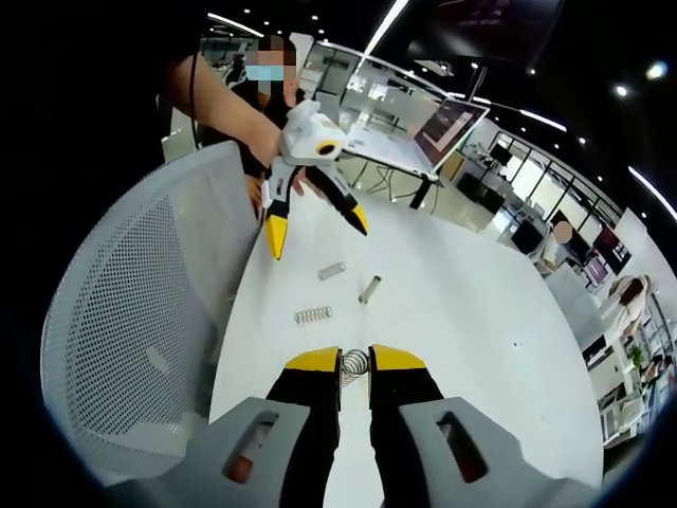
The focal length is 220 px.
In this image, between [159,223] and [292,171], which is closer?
[159,223]

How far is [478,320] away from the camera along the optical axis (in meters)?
0.419

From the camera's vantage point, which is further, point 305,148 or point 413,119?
point 413,119

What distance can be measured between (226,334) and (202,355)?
0.145ft

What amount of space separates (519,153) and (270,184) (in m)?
6.579

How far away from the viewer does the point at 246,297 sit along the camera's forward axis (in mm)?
284

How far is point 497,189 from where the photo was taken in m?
4.394

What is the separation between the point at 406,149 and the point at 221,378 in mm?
736

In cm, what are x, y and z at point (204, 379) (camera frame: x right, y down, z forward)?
(-17.5, 15.7, 19.8)

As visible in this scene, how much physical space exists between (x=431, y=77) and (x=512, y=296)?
583.6 centimetres

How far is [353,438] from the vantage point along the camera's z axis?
0.625 feet

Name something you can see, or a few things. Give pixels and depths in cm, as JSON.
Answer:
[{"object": "laptop screen", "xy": [452, 126], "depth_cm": 52.3}]

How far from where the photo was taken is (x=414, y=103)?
4.353 meters

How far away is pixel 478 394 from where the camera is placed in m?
0.277

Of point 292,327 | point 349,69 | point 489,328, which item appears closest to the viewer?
point 292,327

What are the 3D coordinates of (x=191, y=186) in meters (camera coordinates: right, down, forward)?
(-0.192, -0.079, 0.219)

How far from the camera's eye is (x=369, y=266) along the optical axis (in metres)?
0.426

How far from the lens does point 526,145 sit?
12.900ft
